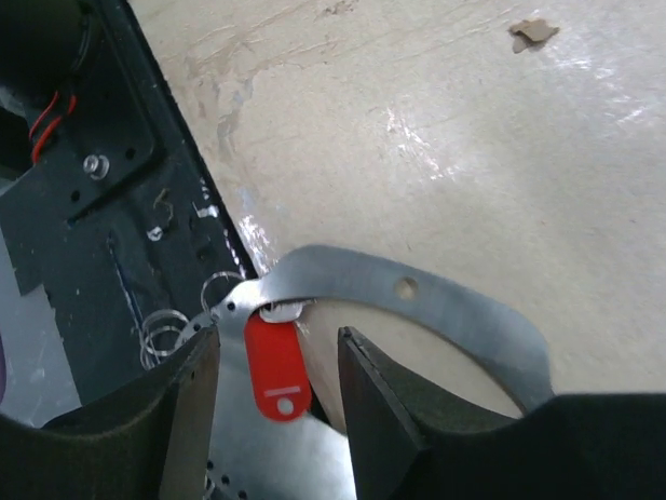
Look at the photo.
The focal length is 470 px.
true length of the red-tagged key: 4.1 cm
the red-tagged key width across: 2.3 cm
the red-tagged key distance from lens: 19.0 cm
